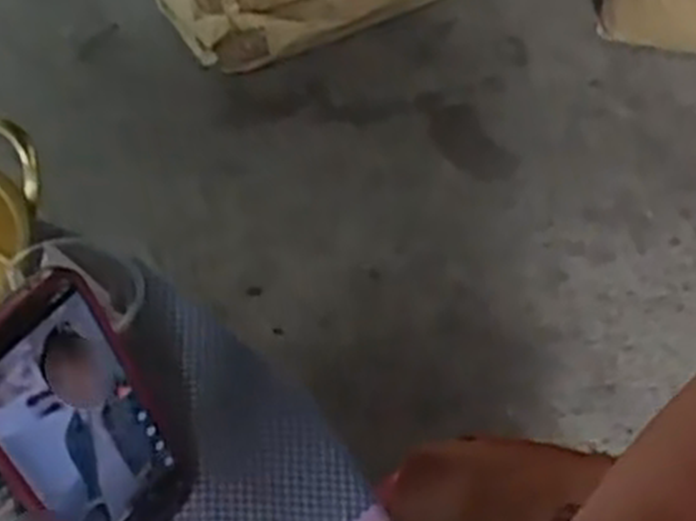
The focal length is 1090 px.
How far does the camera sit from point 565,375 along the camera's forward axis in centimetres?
159.6

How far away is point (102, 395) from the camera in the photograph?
0.521 m

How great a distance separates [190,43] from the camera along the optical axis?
2198 mm

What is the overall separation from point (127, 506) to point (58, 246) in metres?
0.150

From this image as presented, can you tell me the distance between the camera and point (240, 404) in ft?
2.080

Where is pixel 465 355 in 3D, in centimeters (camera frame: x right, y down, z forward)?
(17.8, 14.4, 163.5)

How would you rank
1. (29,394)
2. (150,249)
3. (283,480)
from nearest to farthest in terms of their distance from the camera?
(29,394) → (283,480) → (150,249)

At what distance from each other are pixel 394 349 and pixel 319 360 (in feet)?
0.381

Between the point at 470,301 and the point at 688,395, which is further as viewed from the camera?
the point at 470,301

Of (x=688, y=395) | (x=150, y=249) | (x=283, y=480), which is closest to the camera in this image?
(x=688, y=395)

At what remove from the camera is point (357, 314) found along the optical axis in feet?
5.600

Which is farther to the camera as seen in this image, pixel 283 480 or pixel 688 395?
pixel 283 480

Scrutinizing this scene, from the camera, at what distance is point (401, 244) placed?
1.844m

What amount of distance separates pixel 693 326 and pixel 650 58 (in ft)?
2.090

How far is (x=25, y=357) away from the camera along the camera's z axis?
0.485 metres

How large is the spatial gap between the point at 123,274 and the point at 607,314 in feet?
3.844

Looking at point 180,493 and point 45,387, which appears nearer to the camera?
point 45,387

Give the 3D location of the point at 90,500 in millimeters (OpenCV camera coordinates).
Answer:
(-124, 116, 533)

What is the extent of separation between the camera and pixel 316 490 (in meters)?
0.608

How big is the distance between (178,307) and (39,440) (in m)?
0.186

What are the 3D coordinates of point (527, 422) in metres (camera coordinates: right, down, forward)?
(0.259, 0.234, 1.563)

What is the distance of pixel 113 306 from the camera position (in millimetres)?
634

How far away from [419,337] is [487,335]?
0.105 meters
